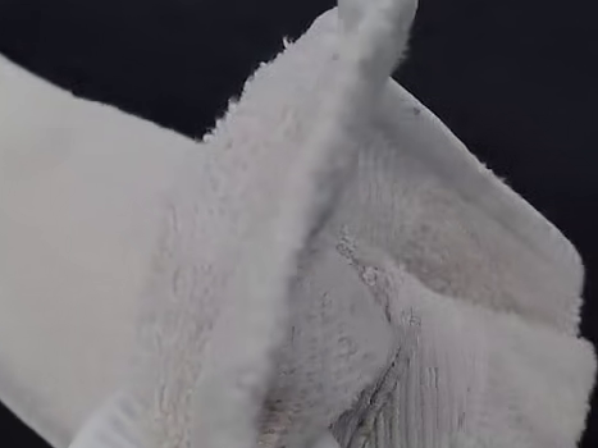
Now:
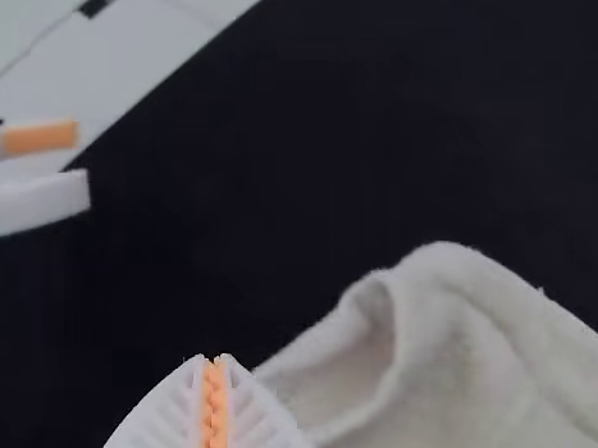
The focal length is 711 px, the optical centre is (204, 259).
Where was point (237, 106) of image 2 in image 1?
out of view
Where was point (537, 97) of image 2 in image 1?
out of view
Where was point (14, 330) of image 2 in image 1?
out of view
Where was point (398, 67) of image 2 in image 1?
out of view
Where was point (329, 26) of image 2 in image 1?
out of view
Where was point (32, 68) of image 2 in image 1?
out of view
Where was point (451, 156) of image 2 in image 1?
out of view
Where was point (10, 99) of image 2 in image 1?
out of view
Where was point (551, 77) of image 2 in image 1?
out of view
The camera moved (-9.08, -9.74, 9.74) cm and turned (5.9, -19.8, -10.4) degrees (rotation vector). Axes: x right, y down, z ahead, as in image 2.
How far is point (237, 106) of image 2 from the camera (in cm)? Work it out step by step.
Same point in image 1: out of view, so can't triangulate
Depth by eye ≈ 40.3 cm
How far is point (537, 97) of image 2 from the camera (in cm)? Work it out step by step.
Same point in image 1: out of view, so can't triangulate
Depth by eye ≈ 29.2 cm
